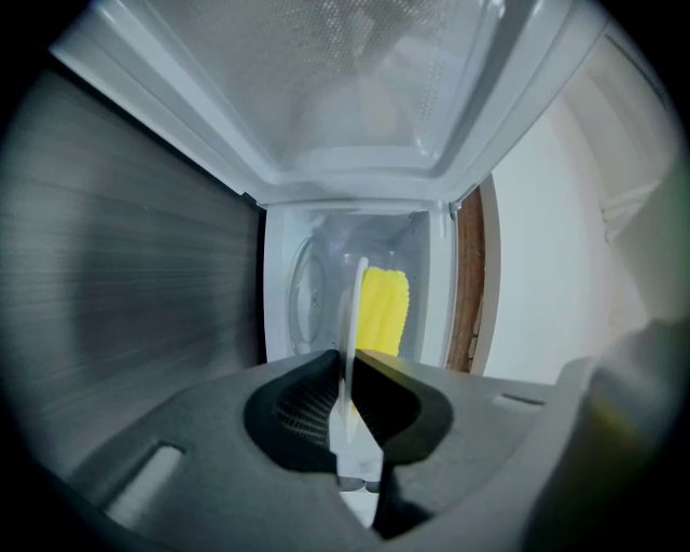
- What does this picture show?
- It shows a gripper holding a thin, pale, plate-like object at an open microwave with a yellow item inside.
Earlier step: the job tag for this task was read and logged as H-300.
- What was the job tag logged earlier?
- The job tag was logged as H-300.
- How far is point (245,215) beyond point (473,169) as seen from the camera? A rough figure will do. Answer in a sentence.
- How much farther point (245,215) is than point (473,169) from the camera: 75 mm.
- What is the depth value of point (422,279)? A rough figure will do. Tell me briefly.
- Point (422,279) appears at a camera distance of 195 mm.
- Tell me the distance between point (422,279) and the spot near (384,313). A rough figure will do. Answer in a sentence.
- Measured in 3D, the distance from point (422,279) to the spot near (384,313) is 94 mm.
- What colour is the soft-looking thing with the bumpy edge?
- It is bright yellow.
- The spot near (384,313) is how far from the camera? A rough figure will do. Answer in a sentence.
- The estimated depth of the spot near (384,313) from the camera is 132 mm.
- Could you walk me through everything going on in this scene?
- A dark two-fingered gripper is holding a thin, pale, plate-like object edge-on in front of an open microwave. Inside the microwave are a round glass turntable and a yellow item with a bumpy edge. The view looks turned sideways, with the open door at the top and a dark grey panel on the left.
